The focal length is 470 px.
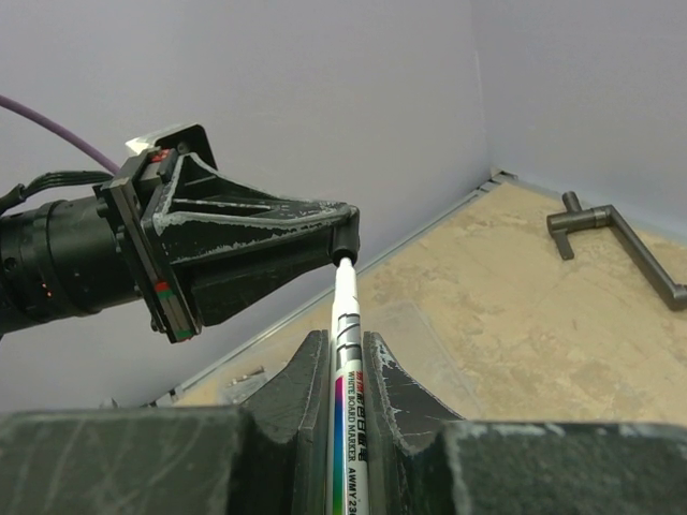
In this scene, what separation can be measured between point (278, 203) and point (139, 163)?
0.251ft

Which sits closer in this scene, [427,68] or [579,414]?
[579,414]

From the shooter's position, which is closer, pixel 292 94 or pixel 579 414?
pixel 579 414

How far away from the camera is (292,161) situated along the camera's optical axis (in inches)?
25.84

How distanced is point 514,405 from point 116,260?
413mm

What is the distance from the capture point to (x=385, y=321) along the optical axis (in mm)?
623

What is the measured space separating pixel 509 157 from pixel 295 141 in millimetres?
390

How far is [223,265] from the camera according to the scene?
0.675 feet

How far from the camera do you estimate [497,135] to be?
0.803 metres

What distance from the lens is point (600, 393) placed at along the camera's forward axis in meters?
0.457

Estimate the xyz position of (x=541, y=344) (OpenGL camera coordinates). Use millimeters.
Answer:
(225, -99, -521)

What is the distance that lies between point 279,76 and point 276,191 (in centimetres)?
15.2

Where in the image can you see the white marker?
(350, 377)

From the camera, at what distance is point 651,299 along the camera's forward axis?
1.715 feet

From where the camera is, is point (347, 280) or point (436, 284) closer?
point (347, 280)

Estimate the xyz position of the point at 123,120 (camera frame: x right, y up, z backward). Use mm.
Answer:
(-248, 155, -532)

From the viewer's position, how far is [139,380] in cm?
67.0

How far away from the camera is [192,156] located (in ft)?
0.871
